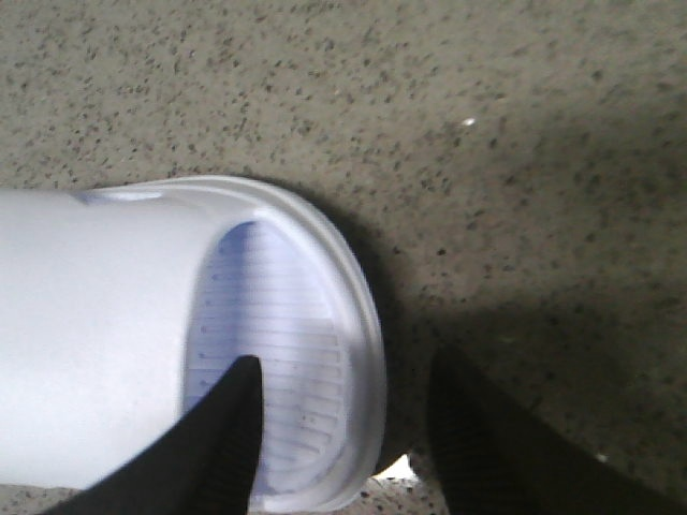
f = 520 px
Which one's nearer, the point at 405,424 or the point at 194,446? point at 194,446
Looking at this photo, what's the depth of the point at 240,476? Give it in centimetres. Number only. 9.0
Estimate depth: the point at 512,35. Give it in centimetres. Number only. 15.9
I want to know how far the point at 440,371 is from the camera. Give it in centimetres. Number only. 10.3
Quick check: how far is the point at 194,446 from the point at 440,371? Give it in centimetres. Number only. 4.8
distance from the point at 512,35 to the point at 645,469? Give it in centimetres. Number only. 12.4
